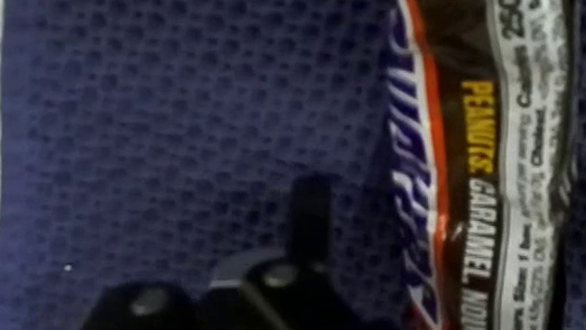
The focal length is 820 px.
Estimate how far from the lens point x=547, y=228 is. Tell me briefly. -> The z-distance from the camera to point x=547, y=228 is 14.6 centimetres.
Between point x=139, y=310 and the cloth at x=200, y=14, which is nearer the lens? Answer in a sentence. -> The cloth at x=200, y=14 and point x=139, y=310 differ in depth, and the closer of them is point x=139, y=310.
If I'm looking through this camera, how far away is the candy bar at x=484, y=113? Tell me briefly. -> The depth of the candy bar at x=484, y=113 is 14.3 centimetres.
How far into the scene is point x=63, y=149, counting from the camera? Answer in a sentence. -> From where the picture was taken, point x=63, y=149 is about 17.6 centimetres away.
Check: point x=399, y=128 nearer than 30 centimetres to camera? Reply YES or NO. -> YES
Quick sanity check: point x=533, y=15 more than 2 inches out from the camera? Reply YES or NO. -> YES
